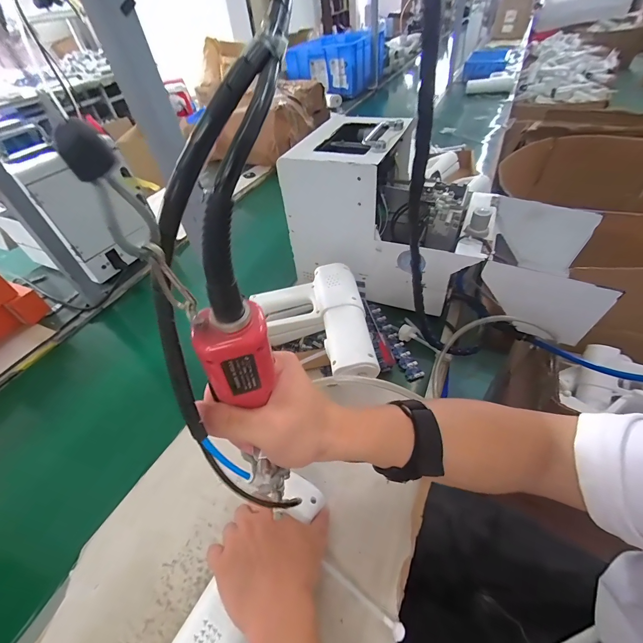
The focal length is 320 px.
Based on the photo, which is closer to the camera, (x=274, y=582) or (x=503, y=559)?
(x=274, y=582)

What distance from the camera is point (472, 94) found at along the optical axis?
1.758 meters

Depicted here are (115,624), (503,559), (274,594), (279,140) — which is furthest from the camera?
(279,140)

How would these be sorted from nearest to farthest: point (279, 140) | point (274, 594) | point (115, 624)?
point (274, 594), point (115, 624), point (279, 140)

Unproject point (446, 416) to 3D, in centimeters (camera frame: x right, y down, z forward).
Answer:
(12.4, 9.4, 32.0)

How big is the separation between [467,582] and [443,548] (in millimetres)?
44

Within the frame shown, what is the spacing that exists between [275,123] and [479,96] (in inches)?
52.17

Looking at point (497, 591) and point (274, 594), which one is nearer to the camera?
point (274, 594)

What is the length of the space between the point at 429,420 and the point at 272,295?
0.352m

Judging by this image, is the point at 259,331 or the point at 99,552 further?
the point at 99,552

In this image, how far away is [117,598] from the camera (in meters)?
0.362

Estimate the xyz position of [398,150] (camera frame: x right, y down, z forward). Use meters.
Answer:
(0.149, -0.330, 0.624)

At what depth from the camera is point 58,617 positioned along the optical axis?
355 mm

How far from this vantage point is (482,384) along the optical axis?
1.305 meters

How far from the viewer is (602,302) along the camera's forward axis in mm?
462

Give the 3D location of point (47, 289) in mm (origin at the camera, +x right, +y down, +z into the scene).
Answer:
(-866, -102, 1021)

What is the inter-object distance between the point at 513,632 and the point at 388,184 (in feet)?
2.170

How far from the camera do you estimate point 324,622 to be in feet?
1.090

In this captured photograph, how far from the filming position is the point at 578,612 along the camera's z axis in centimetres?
37.5

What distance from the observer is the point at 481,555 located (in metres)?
0.436

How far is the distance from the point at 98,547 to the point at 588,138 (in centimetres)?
206.8

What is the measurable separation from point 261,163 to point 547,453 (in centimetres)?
123.3

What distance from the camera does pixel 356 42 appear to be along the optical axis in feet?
5.571
